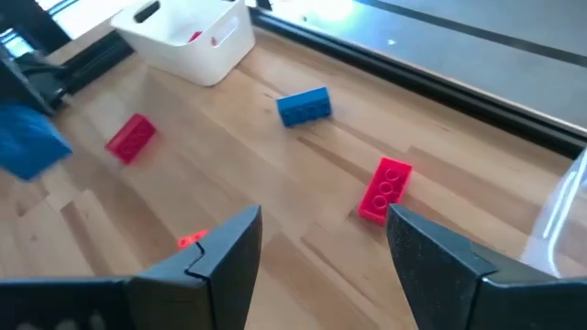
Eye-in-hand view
L/R offset to the blue block near (x=33, y=145) ... 18.5 cm left.
end effector to the blue block near (x=33, y=145) axial ... 8.8 cm.
